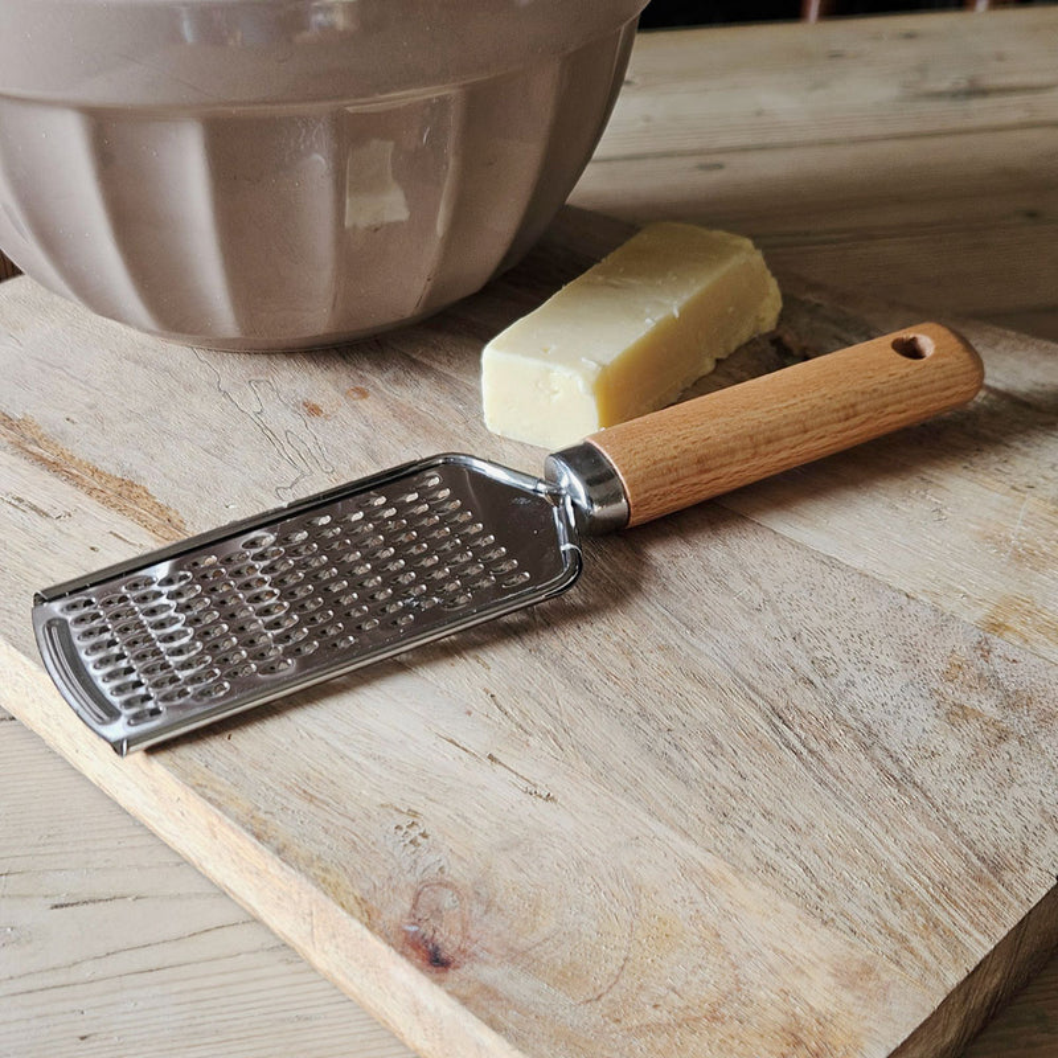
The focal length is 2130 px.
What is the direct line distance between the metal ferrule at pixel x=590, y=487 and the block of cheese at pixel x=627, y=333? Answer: About 55 millimetres
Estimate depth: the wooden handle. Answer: About 524 millimetres
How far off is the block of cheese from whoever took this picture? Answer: About 543 millimetres
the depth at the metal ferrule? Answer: About 506 millimetres
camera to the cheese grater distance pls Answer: About 499 millimetres
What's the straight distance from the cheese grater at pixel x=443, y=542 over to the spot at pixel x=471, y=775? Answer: About 68 millimetres
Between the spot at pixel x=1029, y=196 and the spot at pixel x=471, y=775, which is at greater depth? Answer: The spot at pixel x=1029, y=196
